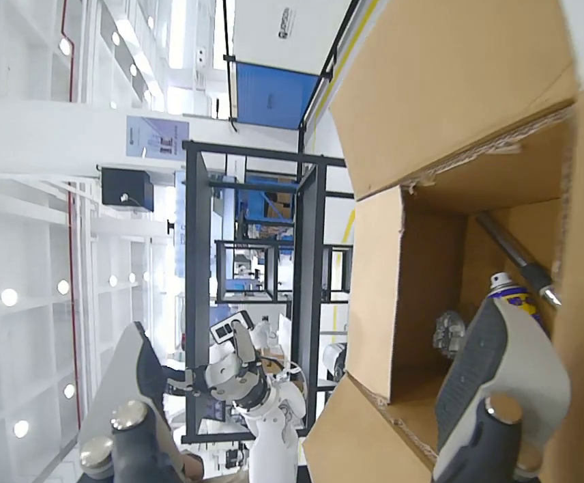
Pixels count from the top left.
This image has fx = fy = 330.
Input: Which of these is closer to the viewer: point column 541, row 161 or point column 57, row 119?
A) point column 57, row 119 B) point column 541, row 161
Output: B
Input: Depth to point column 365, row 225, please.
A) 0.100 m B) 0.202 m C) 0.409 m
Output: C
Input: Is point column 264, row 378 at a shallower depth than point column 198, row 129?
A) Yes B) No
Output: A
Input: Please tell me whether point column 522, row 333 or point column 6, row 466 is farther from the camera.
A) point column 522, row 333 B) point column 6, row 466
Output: B
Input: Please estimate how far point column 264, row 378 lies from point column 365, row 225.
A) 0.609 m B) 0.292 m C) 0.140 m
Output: B
